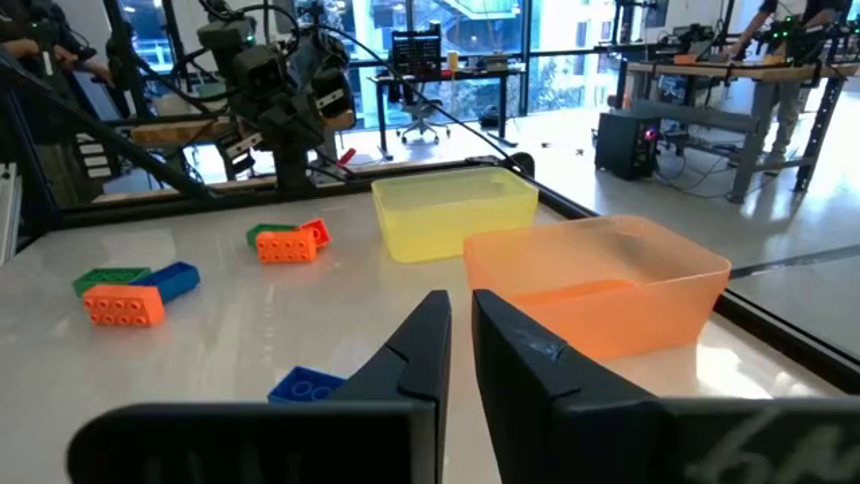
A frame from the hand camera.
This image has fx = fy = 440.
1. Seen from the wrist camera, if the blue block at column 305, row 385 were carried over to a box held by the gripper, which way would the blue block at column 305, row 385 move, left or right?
Right
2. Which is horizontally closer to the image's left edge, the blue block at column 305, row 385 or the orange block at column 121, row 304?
The orange block
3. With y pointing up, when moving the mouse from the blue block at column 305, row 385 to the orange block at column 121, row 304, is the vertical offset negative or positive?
Positive
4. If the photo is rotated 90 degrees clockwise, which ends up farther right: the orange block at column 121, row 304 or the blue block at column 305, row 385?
The orange block
